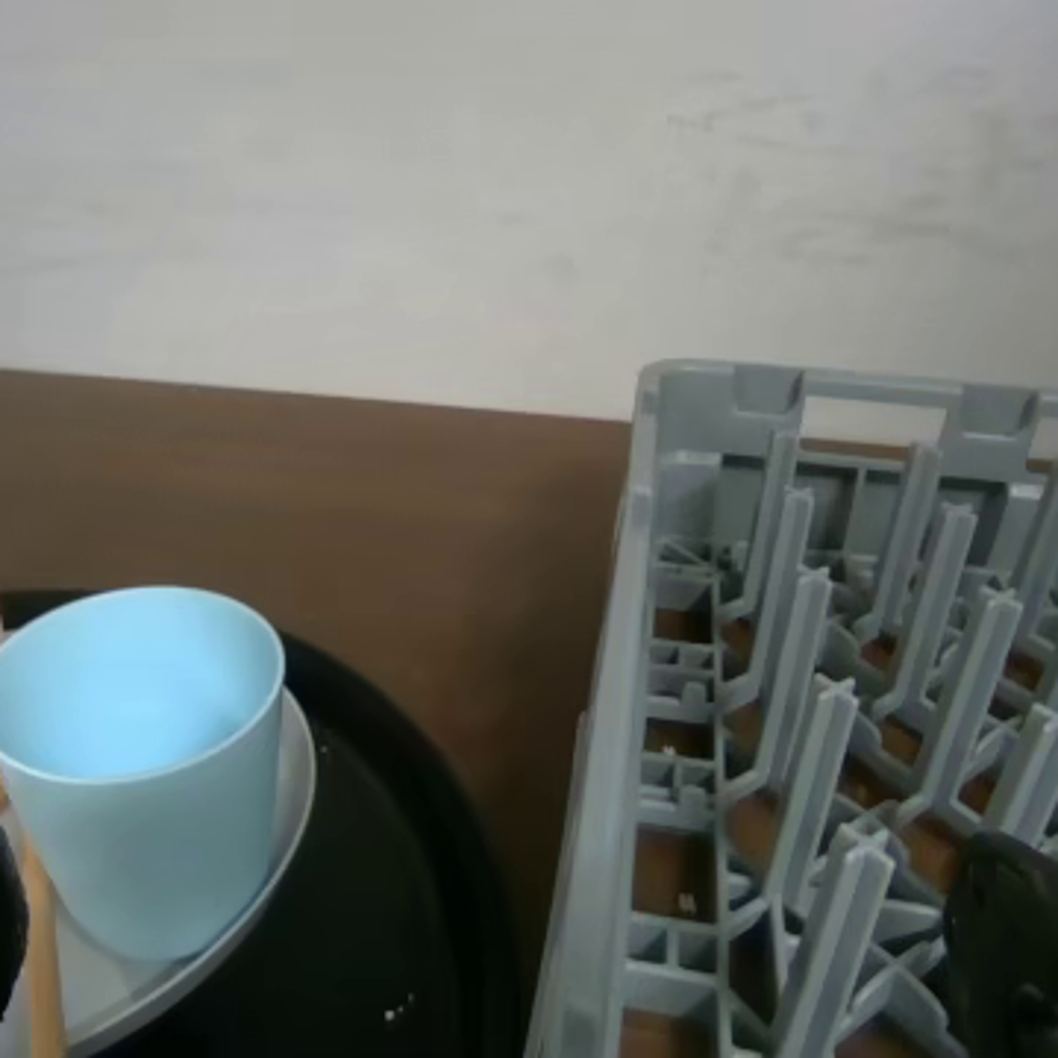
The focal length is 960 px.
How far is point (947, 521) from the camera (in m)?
0.349
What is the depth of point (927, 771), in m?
0.308
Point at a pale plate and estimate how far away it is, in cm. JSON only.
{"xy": [116, 988], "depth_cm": 25.7}
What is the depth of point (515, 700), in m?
0.380
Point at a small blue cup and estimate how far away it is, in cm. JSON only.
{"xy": [130, 692], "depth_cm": 27.8}
